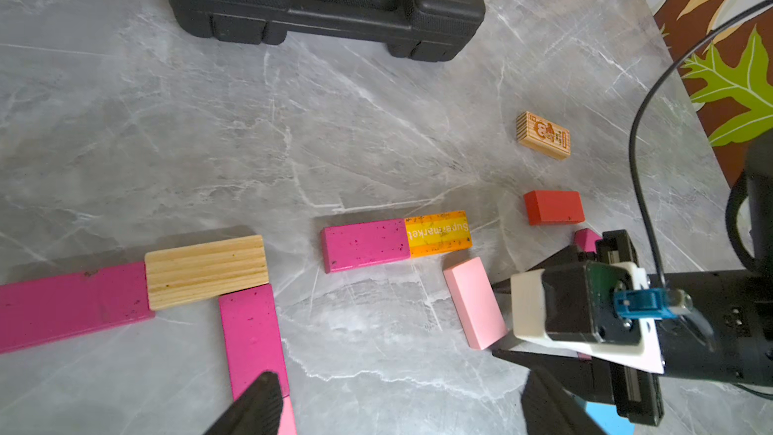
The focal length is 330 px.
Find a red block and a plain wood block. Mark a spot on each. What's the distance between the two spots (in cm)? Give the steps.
Red block: pixel (550, 207), depth: about 31.7 cm
Plain wood block: pixel (204, 271), depth: about 18.8 cm
Difference in the image plane: about 25.5 cm
Depth difference = 31.7 - 18.8 = 12.9 cm
Straight-line distance = sqrt(difference in the image plane^2 + depth difference^2) = sqrt(25.5^2 + 12.9^2) = 28.6 cm
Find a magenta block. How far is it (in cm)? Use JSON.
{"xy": [39, 312], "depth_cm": 15.6}
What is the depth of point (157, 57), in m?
0.22
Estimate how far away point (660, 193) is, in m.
0.43
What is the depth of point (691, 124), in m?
0.52
